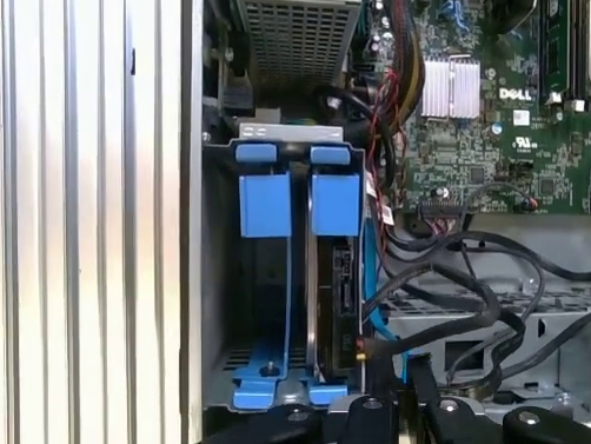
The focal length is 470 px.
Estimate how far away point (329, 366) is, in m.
0.208
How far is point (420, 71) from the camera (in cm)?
27.8
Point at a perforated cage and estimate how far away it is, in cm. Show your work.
Position in the image: (299, 38)
Edge pixels: (251, 40), (347, 47)
Size in pixels = √((347 − 251)² + (47 − 40)²) = 96 px
Real size ≈ 4.9 cm
Distance from the camera = focal length × real size ÷ size in pixels = 470 × 4.9 ÷ 96 = 24.0 cm
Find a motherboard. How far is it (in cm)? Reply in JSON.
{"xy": [519, 108], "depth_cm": 35.9}
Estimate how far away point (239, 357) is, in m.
0.250
